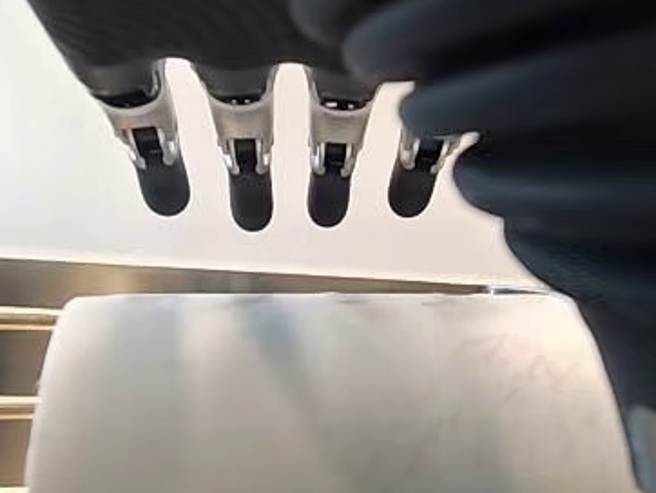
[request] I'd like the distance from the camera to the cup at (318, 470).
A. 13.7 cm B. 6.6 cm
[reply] B.
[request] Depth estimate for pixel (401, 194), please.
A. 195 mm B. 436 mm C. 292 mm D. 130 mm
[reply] A.
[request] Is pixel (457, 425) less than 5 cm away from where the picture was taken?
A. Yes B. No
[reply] B.
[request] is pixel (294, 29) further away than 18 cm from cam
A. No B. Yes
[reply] A.
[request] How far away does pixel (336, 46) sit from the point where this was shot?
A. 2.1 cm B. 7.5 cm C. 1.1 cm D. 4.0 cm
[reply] B.
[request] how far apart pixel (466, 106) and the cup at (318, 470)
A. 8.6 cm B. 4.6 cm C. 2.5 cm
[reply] B.
